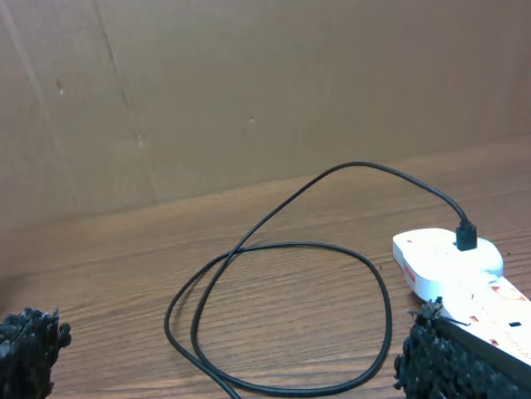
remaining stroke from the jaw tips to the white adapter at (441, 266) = 0.169 metres
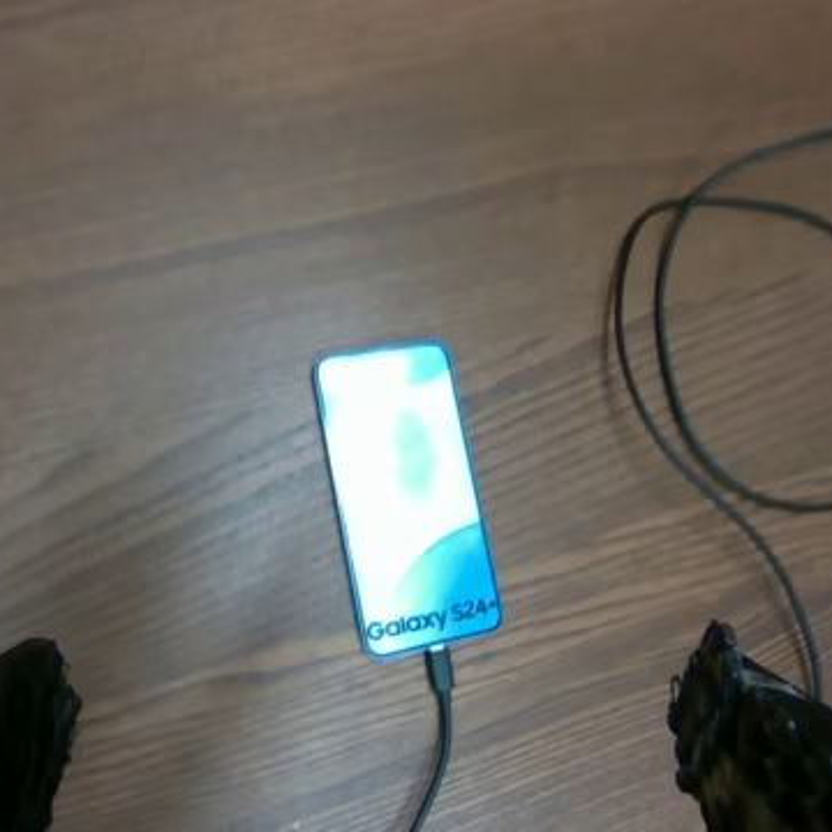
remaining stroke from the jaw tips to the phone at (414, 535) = 0.255 metres
